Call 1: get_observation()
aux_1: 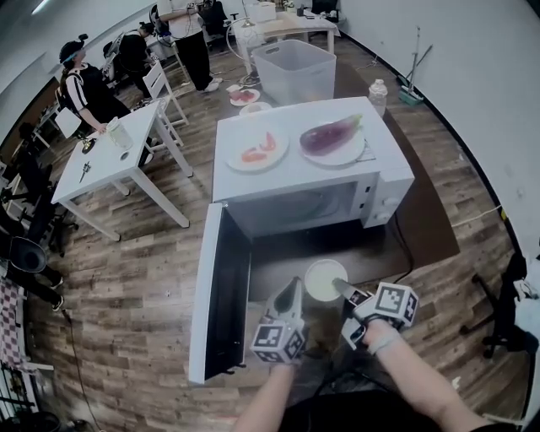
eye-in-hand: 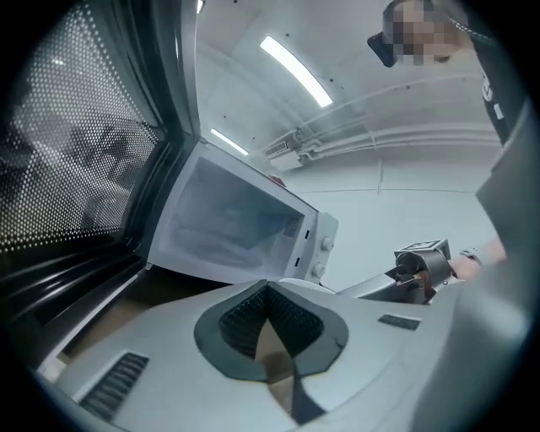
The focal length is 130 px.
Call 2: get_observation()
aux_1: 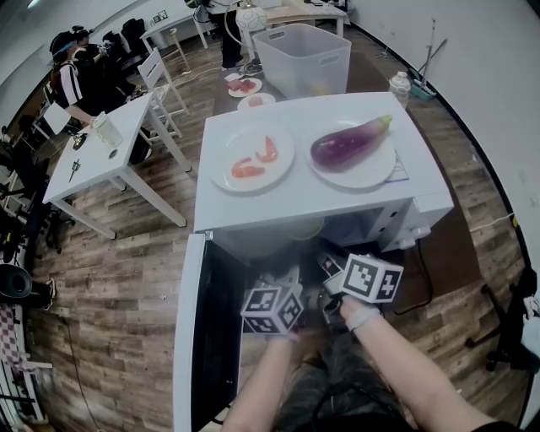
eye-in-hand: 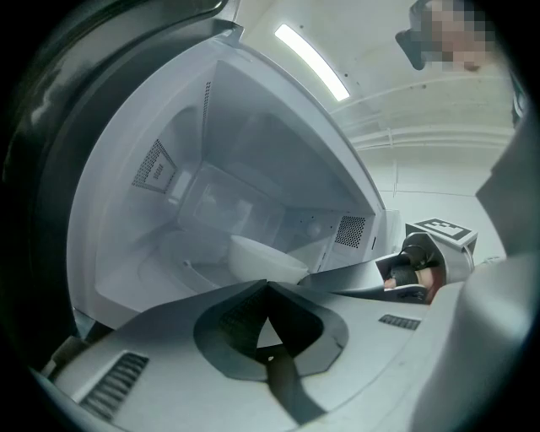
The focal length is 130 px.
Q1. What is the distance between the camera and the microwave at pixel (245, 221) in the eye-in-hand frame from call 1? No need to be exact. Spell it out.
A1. fifty-one centimetres

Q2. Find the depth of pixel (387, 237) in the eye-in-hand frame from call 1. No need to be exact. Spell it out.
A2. one hundred thirty-six centimetres

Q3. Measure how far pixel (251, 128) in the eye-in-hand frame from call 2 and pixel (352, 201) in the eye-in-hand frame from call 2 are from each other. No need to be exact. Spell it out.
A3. eighteen centimetres

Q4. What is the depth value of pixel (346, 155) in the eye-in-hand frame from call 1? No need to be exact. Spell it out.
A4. two hundred thirty-three centimetres

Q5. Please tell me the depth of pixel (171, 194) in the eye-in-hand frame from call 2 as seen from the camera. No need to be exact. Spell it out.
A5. twenty-two centimetres

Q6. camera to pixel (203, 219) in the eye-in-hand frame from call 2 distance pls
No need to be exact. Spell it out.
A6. thirty-one centimetres

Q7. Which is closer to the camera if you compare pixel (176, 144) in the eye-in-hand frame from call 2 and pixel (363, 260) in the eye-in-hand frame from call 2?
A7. pixel (176, 144) in the eye-in-hand frame from call 2

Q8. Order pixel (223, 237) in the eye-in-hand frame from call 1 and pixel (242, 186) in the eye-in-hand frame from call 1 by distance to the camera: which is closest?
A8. pixel (242, 186) in the eye-in-hand frame from call 1

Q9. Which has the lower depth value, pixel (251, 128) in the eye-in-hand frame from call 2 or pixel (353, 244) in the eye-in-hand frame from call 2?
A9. pixel (251, 128) in the eye-in-hand frame from call 2

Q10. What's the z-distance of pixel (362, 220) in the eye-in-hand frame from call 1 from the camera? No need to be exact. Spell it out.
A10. one hundred seventy-one centimetres

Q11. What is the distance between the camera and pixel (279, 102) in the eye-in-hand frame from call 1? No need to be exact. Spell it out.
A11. two hundred eleven centimetres

